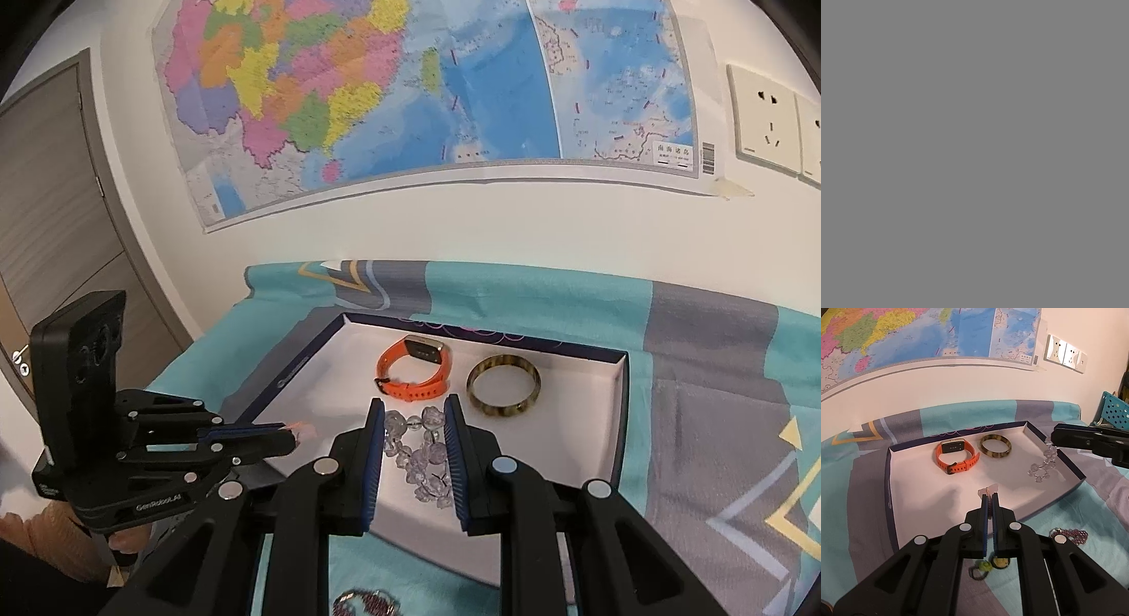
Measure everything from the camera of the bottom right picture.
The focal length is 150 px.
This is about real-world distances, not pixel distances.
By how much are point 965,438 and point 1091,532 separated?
0.28 m

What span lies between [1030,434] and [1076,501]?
0.591ft

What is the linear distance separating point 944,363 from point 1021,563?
333mm

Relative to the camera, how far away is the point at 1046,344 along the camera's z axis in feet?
0.90

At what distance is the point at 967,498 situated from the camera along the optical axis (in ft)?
0.66

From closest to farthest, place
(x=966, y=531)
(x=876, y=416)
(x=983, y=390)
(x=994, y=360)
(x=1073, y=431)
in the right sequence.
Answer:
1. (x=966, y=531)
2. (x=1073, y=431)
3. (x=876, y=416)
4. (x=994, y=360)
5. (x=983, y=390)

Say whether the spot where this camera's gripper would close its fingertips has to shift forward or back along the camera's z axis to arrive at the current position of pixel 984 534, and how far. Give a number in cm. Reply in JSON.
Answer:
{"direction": "back", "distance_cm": 5.4}

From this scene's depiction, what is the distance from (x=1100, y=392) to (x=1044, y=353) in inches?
21.57

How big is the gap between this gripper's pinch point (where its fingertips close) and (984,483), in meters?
0.09

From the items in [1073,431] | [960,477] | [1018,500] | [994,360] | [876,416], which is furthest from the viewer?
[994,360]

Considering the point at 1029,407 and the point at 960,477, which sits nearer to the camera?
the point at 960,477

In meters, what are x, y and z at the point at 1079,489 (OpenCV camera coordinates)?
(0.195, 0.053, 0.217)

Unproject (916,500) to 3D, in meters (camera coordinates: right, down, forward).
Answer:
(-0.085, 0.054, 0.191)

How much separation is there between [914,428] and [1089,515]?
39.0 centimetres

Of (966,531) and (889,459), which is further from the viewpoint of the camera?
(889,459)

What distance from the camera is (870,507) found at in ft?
0.56

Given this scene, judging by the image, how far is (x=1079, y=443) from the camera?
0.365ft

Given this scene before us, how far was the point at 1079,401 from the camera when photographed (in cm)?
49.7

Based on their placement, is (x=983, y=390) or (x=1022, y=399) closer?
(x=983, y=390)

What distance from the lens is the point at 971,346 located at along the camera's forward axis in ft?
0.79

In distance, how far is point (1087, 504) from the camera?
0.633ft

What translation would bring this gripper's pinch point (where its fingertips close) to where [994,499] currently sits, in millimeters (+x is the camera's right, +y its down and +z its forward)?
(3, -4, -19)

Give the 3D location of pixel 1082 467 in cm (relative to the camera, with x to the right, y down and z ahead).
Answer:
(23.4, 1.4, 25.8)

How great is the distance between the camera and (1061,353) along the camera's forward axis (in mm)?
302

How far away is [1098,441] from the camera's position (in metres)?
0.09

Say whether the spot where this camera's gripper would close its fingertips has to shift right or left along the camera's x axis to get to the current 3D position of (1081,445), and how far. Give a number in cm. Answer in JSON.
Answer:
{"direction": "right", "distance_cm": 8.8}

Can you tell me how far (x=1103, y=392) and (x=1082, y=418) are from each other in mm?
260
